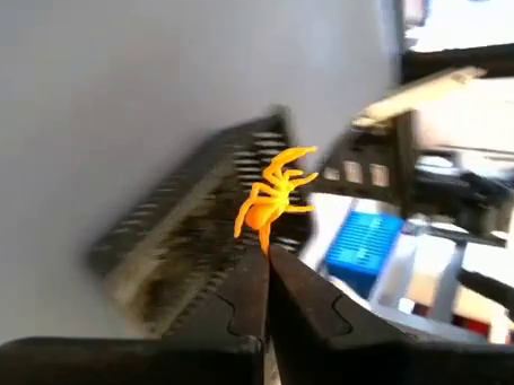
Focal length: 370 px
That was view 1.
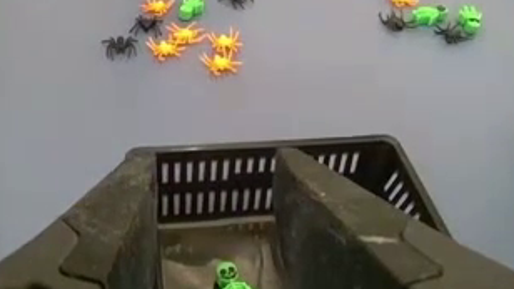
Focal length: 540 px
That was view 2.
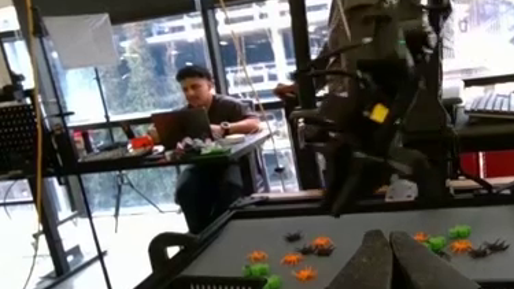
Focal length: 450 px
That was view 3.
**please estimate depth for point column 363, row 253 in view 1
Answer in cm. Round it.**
268

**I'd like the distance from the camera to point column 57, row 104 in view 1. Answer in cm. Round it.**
17

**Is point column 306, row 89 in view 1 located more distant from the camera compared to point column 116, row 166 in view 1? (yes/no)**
yes

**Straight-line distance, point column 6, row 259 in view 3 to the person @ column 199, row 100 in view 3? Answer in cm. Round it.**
208

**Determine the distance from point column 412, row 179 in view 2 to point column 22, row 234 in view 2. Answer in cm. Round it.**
22

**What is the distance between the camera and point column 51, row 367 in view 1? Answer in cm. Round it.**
3

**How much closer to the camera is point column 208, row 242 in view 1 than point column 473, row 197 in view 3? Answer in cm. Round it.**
42

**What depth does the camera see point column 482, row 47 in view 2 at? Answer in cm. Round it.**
50

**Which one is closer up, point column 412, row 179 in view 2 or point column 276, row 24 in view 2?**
point column 412, row 179 in view 2

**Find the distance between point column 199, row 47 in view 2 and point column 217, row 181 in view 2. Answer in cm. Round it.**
17

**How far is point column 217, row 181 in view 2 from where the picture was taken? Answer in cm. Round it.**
31

